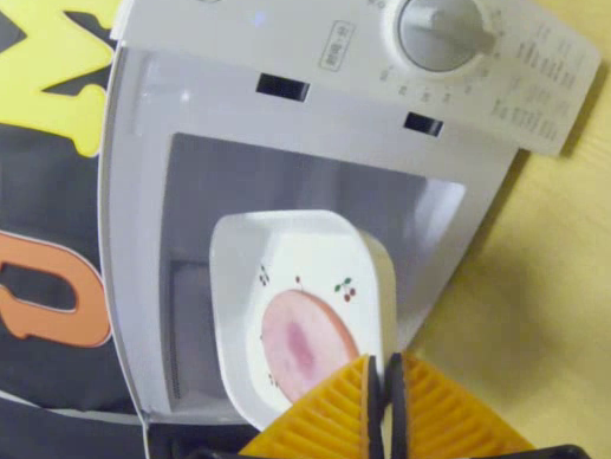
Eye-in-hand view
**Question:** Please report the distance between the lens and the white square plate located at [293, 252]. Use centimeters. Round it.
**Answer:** 21 cm.

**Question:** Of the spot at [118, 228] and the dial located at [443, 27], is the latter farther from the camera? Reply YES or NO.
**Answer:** NO.

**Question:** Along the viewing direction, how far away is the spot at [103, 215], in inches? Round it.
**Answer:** 7 in.

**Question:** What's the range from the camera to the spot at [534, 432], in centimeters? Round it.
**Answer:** 17 cm.

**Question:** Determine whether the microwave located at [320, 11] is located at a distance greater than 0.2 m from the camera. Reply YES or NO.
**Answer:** NO.

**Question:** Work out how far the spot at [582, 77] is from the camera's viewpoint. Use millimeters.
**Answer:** 143 mm.

